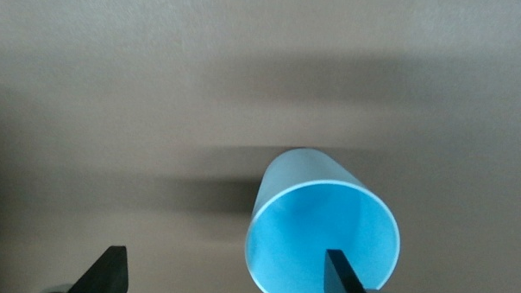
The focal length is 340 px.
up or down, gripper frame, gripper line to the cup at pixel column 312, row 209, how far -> 0.3 centimetres up
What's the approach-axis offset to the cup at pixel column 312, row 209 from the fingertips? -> 8.5 centimetres
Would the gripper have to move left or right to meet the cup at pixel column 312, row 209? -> Right
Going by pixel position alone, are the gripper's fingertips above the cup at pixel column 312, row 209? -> No
